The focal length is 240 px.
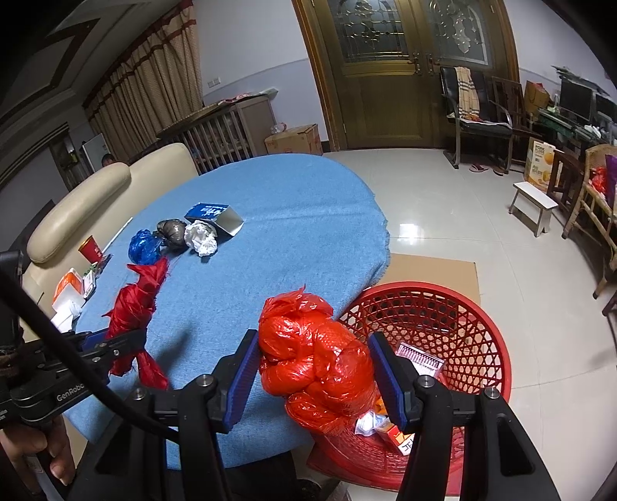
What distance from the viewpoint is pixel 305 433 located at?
0.191 m

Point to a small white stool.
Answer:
[537,200]

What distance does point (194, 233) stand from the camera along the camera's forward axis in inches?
13.46

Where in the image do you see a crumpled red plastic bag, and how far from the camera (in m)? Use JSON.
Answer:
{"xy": [312, 347], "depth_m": 0.104}

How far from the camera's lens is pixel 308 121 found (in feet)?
7.285

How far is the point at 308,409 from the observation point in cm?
9.4

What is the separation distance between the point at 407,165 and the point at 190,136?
2.123 meters

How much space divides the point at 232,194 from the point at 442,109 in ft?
8.036

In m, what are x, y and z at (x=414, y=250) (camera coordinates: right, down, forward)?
(0.518, -0.105, 1.118)

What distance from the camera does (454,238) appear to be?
1.108 metres

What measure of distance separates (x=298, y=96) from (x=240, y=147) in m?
0.872

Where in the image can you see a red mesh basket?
(436, 293)

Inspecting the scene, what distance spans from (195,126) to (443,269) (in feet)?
7.890

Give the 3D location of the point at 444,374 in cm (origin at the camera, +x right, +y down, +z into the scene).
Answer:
(20.2, 15.7, 29.8)

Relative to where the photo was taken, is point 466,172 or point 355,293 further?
point 466,172

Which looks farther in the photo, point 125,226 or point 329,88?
point 329,88

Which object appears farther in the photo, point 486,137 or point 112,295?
point 486,137

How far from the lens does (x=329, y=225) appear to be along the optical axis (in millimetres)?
333

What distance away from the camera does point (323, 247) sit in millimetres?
301

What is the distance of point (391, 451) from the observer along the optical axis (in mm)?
230
